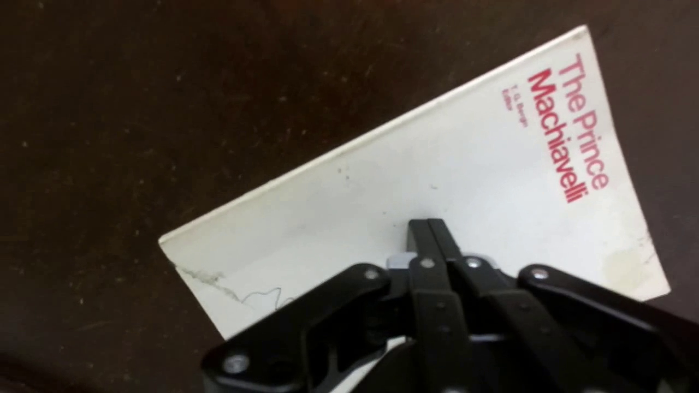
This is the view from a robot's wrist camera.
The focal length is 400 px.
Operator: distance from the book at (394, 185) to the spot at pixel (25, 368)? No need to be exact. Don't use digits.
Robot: one hundred eighty-seven millimetres
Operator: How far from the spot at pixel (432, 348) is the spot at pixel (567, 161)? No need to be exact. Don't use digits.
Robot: one hundred twenty-six millimetres
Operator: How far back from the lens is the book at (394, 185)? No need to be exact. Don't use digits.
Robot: one hundred seventy millimetres
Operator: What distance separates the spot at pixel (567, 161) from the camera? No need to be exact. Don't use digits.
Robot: one hundred seventy-one millimetres
